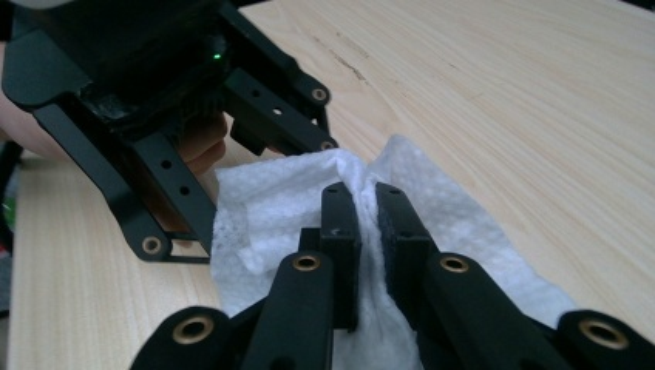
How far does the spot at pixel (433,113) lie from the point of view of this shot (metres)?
approx. 0.259 m
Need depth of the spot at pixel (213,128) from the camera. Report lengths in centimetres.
approx. 15.3 cm
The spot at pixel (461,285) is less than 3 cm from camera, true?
no
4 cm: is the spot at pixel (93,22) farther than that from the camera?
yes
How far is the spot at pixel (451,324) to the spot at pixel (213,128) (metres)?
approx. 0.131 m
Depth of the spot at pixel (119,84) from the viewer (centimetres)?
approx. 10.3 cm
